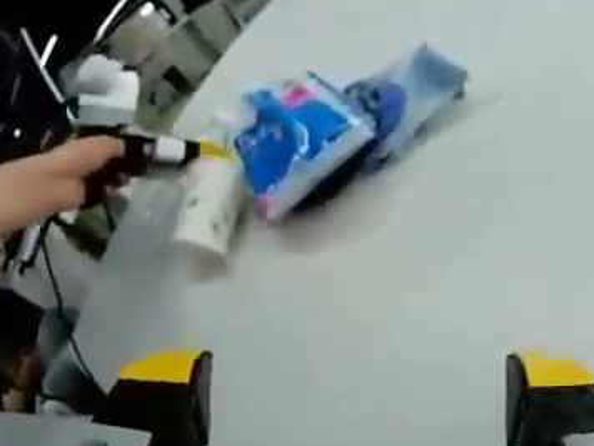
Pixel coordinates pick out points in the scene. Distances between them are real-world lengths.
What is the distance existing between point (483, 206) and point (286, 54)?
1.572 feet

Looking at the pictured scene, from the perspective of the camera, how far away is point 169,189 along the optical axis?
528mm

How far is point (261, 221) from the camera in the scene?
33.1 cm

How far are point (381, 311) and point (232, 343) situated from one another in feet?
0.42

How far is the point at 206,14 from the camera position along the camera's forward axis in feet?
9.53

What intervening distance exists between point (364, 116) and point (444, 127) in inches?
2.56

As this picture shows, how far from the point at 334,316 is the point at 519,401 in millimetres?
157

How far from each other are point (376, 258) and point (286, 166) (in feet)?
0.32

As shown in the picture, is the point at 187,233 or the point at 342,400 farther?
the point at 187,233

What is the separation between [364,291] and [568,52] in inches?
10.11

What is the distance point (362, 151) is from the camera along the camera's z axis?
26.5 cm

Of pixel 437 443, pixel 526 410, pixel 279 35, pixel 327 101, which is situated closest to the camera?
pixel 526 410

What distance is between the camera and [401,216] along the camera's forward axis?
0.23 m

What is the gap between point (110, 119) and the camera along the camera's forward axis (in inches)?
12.21

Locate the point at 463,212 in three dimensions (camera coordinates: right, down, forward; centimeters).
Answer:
(10.3, -0.5, 20.3)

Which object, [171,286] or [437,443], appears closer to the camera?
[437,443]

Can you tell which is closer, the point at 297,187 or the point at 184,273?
the point at 297,187

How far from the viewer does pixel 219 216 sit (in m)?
0.31

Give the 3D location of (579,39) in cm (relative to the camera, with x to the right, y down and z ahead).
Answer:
(24.0, -15.5, 19.9)

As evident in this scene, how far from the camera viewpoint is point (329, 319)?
0.738ft

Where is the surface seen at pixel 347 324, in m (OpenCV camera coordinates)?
(0.031, 0.064, 0.214)

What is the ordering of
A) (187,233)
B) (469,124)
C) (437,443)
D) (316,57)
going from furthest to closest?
(316,57) > (187,233) > (469,124) > (437,443)

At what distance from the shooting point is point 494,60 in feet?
0.83
